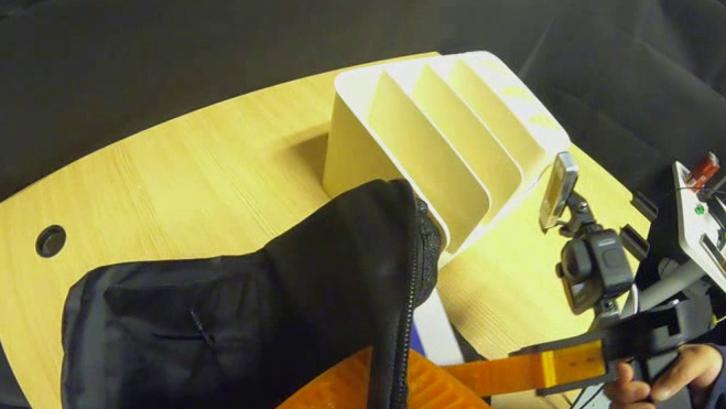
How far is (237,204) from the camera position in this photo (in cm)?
47.8

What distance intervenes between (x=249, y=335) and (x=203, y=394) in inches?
3.30

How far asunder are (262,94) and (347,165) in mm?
338

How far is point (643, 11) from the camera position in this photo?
61.9cm

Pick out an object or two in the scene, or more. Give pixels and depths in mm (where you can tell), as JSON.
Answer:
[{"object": "black schoolbag", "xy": [210, 331], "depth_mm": 303}, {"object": "desk", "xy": [693, 216]}, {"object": "white bookshelf", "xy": [442, 132]}, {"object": "wooden table", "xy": [177, 187], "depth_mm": 476}]

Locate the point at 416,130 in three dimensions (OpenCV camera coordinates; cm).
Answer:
(6.7, -10.6, 43.2)

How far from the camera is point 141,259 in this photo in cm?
39.1

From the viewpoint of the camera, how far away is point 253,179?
1.684ft

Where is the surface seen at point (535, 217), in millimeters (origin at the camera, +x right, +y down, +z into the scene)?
(310, 25, 579)

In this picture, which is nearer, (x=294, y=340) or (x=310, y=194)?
(x=294, y=340)

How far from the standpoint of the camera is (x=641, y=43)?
0.704 m

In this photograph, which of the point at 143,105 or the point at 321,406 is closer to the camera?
the point at 321,406

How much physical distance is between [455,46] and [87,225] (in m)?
0.918

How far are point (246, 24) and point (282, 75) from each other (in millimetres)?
178

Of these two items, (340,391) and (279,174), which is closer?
(340,391)

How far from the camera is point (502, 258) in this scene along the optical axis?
506 millimetres

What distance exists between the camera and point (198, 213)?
1.495 feet

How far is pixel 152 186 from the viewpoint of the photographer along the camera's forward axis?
18.44 inches
